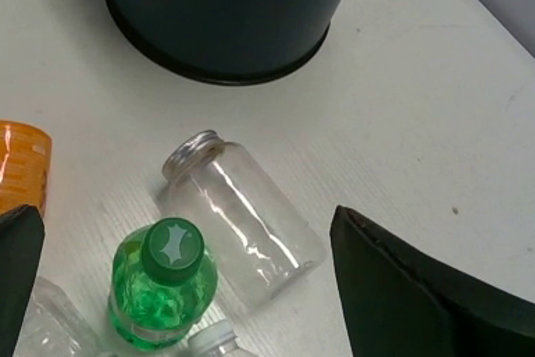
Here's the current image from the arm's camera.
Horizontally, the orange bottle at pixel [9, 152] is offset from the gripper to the left.
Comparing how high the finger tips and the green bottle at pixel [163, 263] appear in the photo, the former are higher.
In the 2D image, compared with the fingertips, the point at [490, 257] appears lower.
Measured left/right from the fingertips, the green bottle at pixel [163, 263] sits 1.6 cm to the left.
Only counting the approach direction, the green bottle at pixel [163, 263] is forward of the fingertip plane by 4.4 cm.
